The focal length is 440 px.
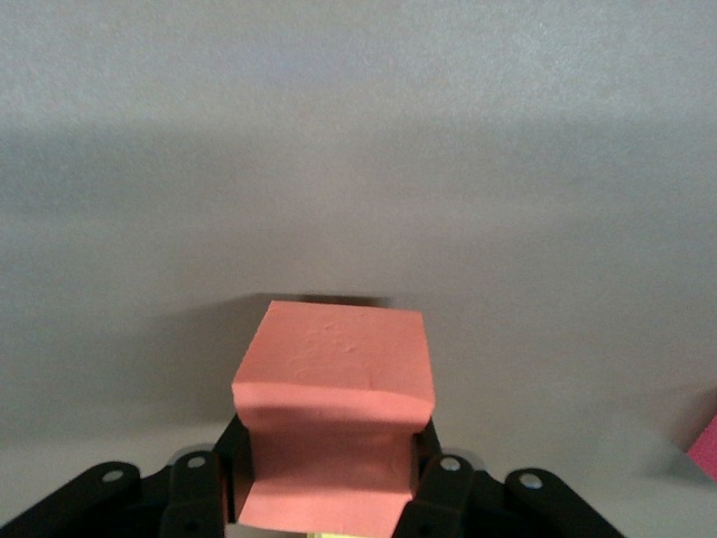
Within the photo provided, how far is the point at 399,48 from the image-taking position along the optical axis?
0.166 m

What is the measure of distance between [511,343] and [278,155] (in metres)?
0.144

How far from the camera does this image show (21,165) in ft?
0.550

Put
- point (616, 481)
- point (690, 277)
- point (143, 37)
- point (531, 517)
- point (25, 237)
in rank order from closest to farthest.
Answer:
point (531, 517)
point (143, 37)
point (25, 237)
point (690, 277)
point (616, 481)

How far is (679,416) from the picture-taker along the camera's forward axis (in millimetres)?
248

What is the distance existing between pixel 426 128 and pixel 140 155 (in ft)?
0.377

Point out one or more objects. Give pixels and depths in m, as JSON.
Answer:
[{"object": "orange block", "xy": [334, 371], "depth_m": 0.135}]

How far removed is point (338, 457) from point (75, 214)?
0.143m

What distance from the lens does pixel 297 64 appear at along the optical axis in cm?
16.5

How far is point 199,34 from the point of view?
0.519 ft

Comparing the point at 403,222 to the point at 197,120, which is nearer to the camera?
the point at 197,120

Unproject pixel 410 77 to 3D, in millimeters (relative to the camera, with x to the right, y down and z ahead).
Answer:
(19, -77, 170)

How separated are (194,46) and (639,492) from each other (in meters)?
0.339

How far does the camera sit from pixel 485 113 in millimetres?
178

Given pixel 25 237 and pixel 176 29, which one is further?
pixel 25 237

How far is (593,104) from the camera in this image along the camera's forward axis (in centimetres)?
18.1

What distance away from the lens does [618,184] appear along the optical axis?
194mm

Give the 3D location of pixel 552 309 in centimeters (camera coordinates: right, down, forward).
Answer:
(9.4, 1.8, 21.4)
